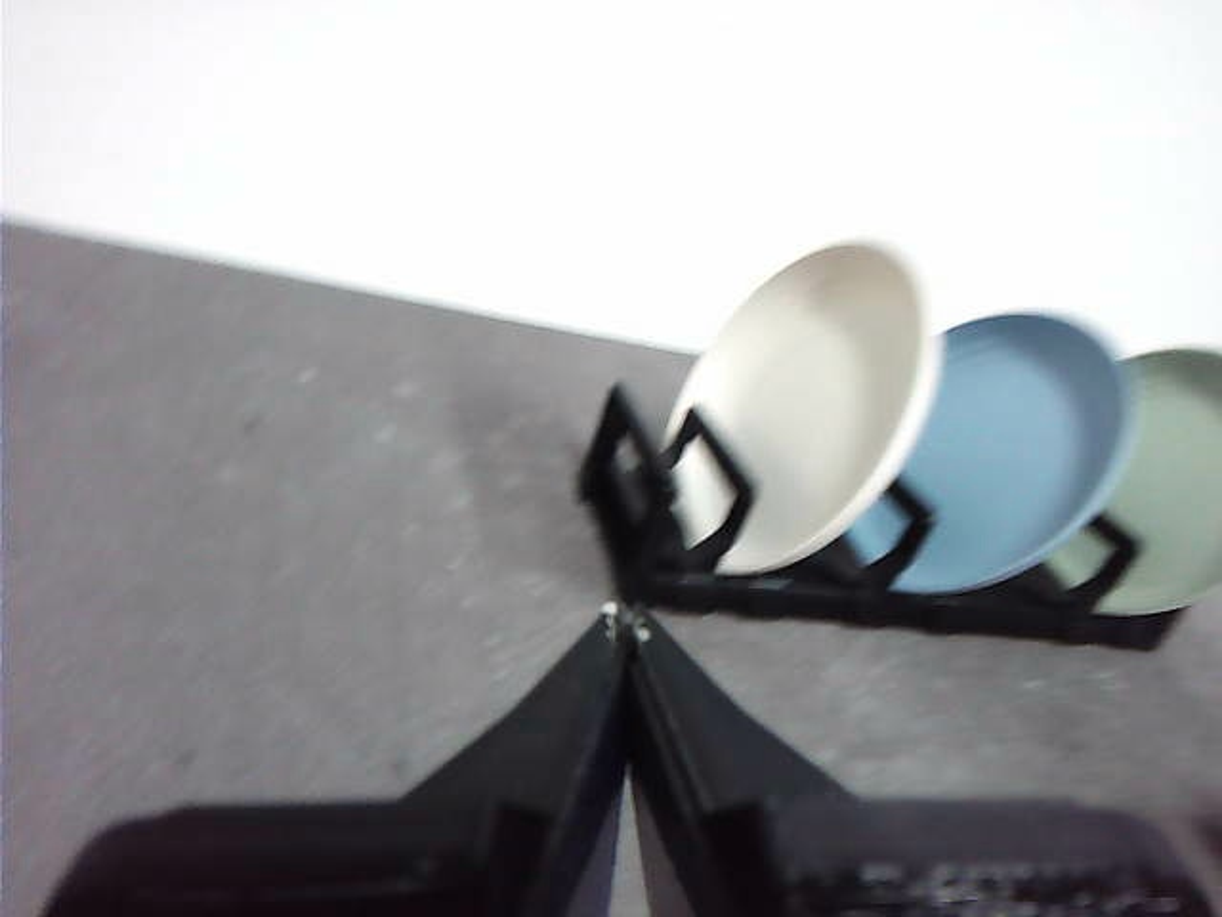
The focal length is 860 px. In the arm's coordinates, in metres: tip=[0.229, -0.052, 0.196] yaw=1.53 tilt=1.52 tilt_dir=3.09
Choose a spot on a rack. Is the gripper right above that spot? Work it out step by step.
Rack: at (841, 583)
Where the gripper would land: below the image
Error right in the image ≈ 0.176 m
Error up in the image ≈ 0.339 m
Image right, in the arm's axes = (cos(yaw), sin(yaw)) = (cos(1.53), sin(1.53)) = (0.041, 0.999)
Image up, in the arm's axes = (-sin(yaw), cos(yaw)) = (-0.999, 0.041)
Move = error right * image right + error up * image up = 0.176 * (0.041, 0.999) + 0.339 * (-0.999, 0.041) = (-0.331, 0.190) m
New position = tip + move = (0.229, -0.052) + (-0.331, 0.190) = (-0.102, 0.138) m
Length of the move = sqrt((-0.331)^2 + 0.190^2) = 0.382 m
Lined up (within 0.02 m)? 0.382 >= 0.02, so no
